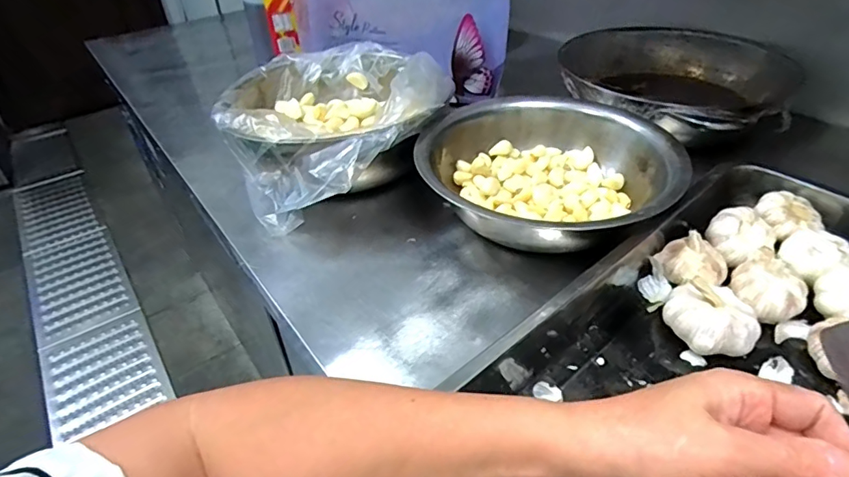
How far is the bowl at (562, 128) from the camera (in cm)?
56.2
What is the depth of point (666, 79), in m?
0.701
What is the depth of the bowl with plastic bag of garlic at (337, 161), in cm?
65.5
